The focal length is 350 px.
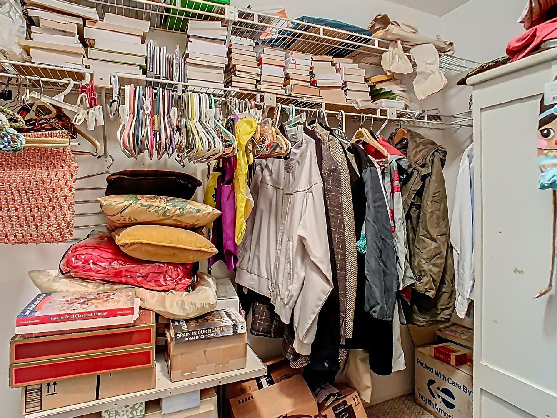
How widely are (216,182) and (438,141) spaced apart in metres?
1.56

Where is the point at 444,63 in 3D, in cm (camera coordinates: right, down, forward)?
(98, -86, 203)

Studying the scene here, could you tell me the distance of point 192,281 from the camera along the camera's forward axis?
133 cm

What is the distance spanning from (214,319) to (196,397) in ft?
0.84

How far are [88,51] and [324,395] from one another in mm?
1818

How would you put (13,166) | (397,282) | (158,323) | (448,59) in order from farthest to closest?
(448,59), (397,282), (158,323), (13,166)

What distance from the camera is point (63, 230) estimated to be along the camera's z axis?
1119 millimetres

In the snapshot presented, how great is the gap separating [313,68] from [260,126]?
555 millimetres

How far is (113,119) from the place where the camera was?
51.7 inches

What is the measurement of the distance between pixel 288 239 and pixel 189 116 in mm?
605

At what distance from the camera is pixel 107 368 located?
41.3 inches

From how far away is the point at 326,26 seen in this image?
1605 millimetres

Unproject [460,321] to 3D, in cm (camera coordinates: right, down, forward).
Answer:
(114, 71, 217)

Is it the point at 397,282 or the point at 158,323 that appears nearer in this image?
the point at 158,323

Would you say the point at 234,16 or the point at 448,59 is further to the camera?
the point at 448,59

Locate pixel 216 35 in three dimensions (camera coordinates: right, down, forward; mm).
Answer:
(-256, -726, 1470)

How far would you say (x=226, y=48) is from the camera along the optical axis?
1486 millimetres

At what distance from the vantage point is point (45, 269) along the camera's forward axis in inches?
54.6

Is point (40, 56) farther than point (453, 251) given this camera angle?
No

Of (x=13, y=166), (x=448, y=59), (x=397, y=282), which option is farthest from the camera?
(x=448, y=59)

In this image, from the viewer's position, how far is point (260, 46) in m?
1.76

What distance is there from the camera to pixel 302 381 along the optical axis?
5.62 ft

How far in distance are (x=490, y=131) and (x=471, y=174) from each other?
0.58 m
